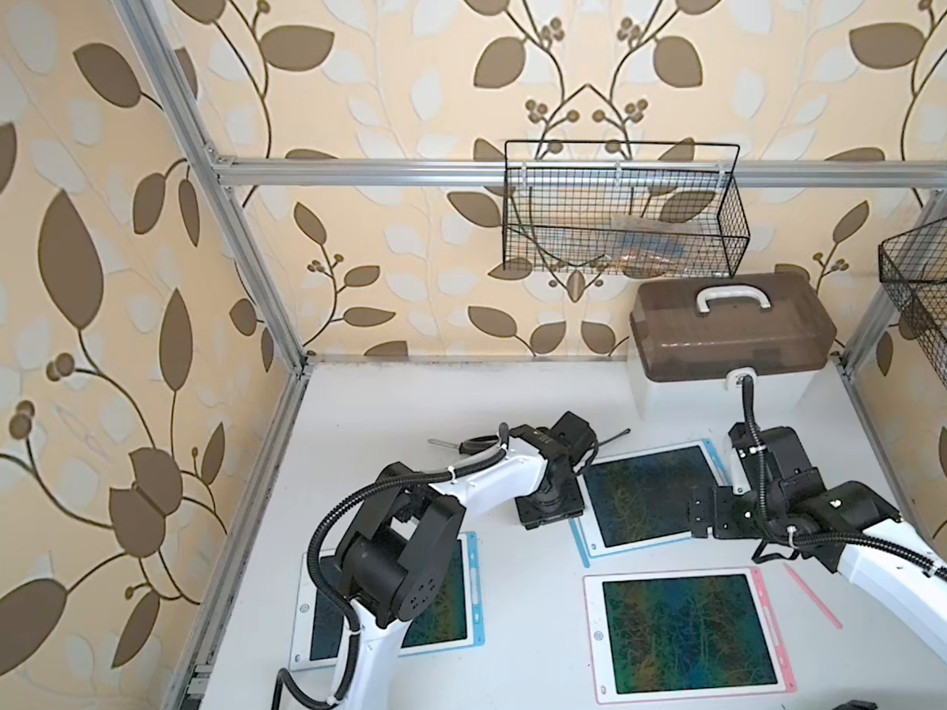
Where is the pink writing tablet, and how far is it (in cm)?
(716, 638), 86.7 cm
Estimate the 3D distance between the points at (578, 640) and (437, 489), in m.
0.430
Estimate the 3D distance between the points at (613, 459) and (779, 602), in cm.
35.8
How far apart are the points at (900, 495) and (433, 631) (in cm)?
87.3
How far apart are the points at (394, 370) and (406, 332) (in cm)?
8.3
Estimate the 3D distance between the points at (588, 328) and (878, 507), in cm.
74.6
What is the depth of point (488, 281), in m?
1.115
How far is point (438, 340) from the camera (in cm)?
123.7
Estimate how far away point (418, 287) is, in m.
1.124
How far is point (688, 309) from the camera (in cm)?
101.8
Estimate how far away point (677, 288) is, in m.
1.051
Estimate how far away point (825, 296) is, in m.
1.131
